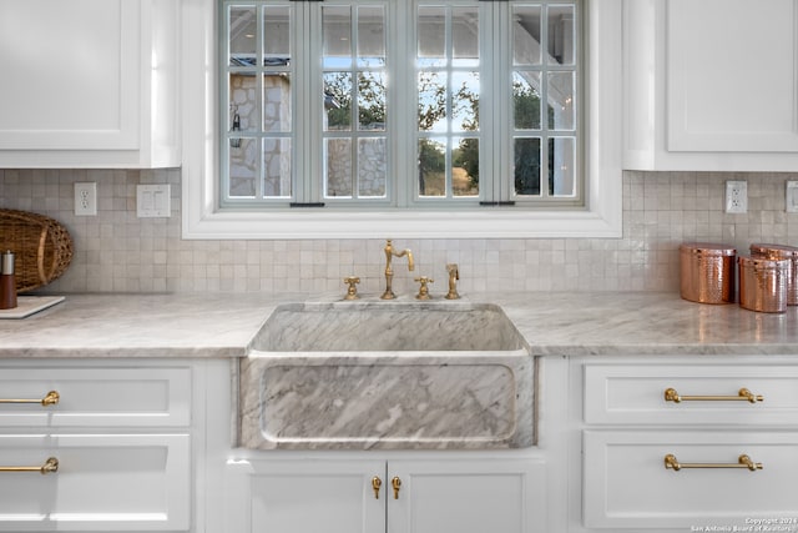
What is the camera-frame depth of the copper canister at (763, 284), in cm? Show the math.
Edges: (763, 257), (763, 313)
True span across the line of sight ≈ 16.2 cm
Span in pixels = 313 − 257 = 56 px
Focal length ≈ 780 px
Distance = focal length × true span / span in pixels = 780 × 16.2 / 56 = 225.6 cm
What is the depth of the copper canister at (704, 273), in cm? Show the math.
Edges: (707, 242), (707, 304)
True span across the line of sight ≈ 19.1 cm
Span in pixels = 304 − 242 = 62 px
Distance = focal length × true span / span in pixels = 780 × 19.1 / 62 = 240.3 cm
